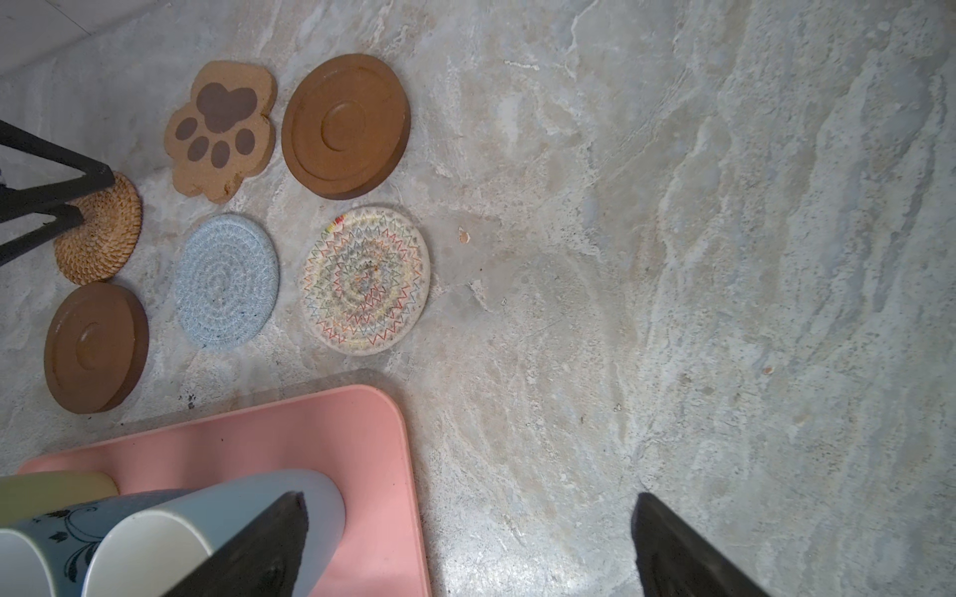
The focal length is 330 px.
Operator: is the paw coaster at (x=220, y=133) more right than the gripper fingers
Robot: No
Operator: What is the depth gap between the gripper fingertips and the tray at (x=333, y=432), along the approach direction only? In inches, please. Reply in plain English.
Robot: In the gripper's forward direction, the gap from the tips to the tray at (x=333, y=432) measures 5.0 inches.
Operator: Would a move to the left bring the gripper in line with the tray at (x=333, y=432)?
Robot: Yes
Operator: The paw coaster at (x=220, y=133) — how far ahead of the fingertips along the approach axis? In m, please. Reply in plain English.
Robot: Looking down the gripper's axis, the fingertips are behind the paw coaster at (x=220, y=133) by 0.280 meters.
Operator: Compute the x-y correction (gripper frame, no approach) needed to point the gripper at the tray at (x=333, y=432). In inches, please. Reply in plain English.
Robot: In gripper coordinates, pointing the fingers straight at the tray at (x=333, y=432) calls for a shift of 3.6 inches left and 3.6 inches down.
